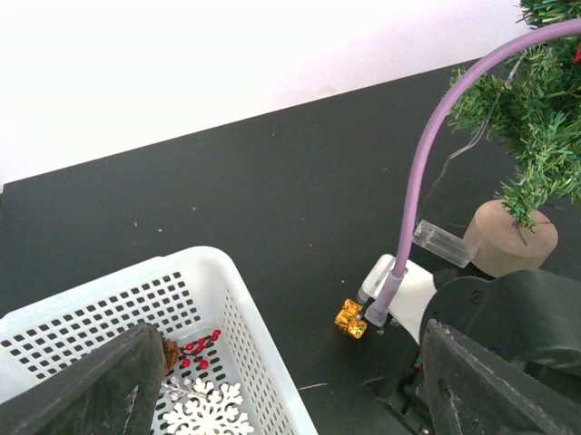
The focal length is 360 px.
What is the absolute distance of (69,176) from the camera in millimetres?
585

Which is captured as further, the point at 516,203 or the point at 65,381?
the point at 516,203

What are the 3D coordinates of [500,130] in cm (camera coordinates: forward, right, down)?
(33.8, 20.1, -8.7)

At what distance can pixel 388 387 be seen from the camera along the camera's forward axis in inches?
10.41

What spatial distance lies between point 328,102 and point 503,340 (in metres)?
0.627

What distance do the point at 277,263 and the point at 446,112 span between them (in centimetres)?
31.4

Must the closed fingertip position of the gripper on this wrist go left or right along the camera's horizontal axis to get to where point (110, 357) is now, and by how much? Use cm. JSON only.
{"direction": "left", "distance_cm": 3.7}

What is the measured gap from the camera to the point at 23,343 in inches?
12.55

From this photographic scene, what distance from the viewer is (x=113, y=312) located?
0.345 meters

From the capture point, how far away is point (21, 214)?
53.3cm

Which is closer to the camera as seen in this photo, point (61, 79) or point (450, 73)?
point (61, 79)

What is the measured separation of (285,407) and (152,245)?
12.31 inches

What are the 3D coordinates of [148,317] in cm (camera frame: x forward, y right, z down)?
(36.9, -15.0, 10.2)

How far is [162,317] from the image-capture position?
14.73 inches

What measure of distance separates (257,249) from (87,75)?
36.1cm

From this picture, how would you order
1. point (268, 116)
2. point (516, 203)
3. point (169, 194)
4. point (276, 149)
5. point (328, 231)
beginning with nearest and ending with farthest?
point (516, 203) → point (328, 231) → point (169, 194) → point (276, 149) → point (268, 116)

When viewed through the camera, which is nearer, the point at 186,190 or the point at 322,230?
the point at 322,230

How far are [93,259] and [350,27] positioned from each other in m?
0.570

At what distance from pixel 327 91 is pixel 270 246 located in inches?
15.16

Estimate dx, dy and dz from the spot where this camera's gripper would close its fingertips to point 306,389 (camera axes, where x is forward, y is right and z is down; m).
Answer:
(0.271, 0.015, 0.142)

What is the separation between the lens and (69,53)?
489 millimetres

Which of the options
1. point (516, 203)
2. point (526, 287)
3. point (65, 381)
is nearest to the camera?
point (65, 381)

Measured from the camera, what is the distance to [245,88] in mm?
635

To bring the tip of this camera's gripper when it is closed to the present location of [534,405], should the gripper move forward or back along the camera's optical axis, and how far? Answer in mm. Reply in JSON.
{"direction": "back", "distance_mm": 41}

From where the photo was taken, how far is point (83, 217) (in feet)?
1.725

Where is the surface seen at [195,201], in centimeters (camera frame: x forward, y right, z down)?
(54.1, -14.6, -2.8)

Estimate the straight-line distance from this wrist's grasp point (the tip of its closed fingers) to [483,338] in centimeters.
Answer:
10.4
